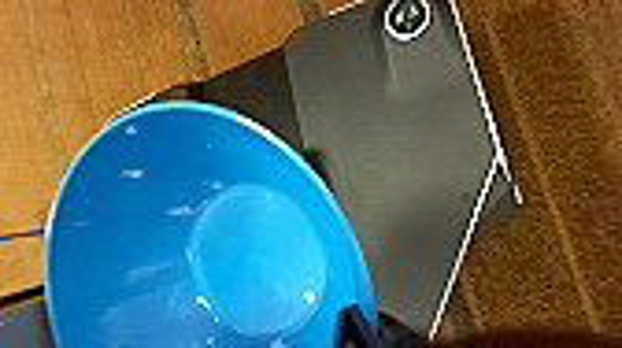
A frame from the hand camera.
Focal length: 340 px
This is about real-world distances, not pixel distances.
| pixel (272,172) → pixel (75,279) length | 10.9 cm |
| camera range to pixel (542,68) | 58.7 cm |
| straight-line distance pixel (542,68) to pixel (572,164) | 17.6 cm |
| depth reading for pixel (75,279) | 16.3 cm |
| extra camera distance pixel (42,83) compared to pixel (183,24) | 22.0 cm |
| pixel (272,172) observed depth | 16.5 cm |
| pixel (42,83) ↔ pixel (142,161) distance | 128.6 cm |
